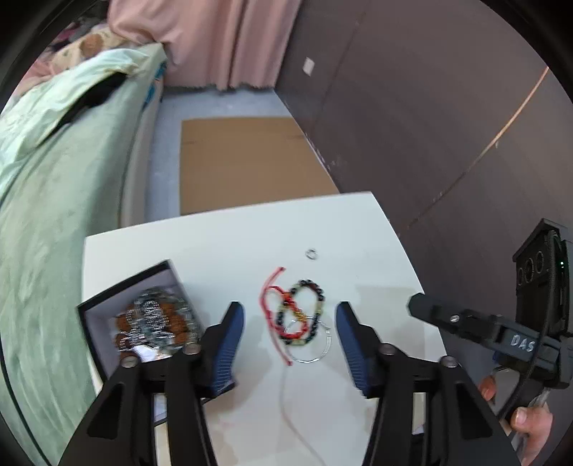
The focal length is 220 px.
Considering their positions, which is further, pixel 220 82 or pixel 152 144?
pixel 220 82

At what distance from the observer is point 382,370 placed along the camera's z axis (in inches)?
2.65

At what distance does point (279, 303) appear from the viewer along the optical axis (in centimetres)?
23.0

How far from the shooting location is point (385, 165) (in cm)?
69.2

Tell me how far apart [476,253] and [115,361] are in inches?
29.08

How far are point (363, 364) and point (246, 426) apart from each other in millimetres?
170

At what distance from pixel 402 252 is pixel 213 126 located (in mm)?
1120

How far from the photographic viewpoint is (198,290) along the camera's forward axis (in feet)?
0.70

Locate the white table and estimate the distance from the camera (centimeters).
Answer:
(222, 240), 24.6 centimeters

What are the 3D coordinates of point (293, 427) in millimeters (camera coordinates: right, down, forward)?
(5, 179, 169)

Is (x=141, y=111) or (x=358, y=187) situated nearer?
(x=141, y=111)

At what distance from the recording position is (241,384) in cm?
18.0

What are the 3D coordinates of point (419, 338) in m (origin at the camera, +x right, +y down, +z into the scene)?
(0.179, 0.122, 0.244)

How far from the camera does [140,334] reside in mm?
150

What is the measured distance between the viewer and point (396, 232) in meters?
0.71

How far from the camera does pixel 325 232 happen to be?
28.7cm

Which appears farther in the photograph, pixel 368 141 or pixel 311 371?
pixel 368 141

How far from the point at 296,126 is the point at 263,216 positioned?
1126 mm
